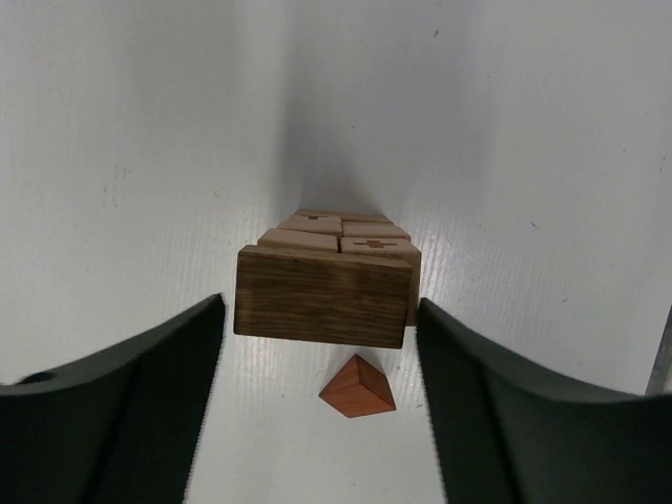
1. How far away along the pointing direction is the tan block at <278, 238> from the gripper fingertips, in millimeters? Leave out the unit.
20
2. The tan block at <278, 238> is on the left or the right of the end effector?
left
